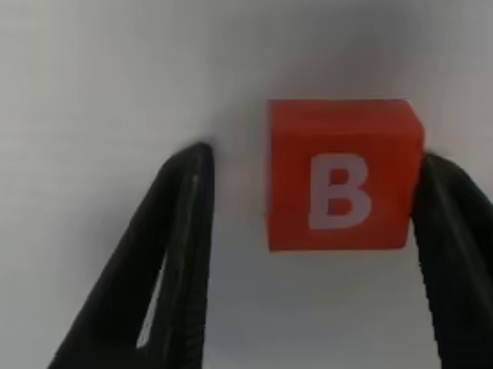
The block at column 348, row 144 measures 3.0 cm across.
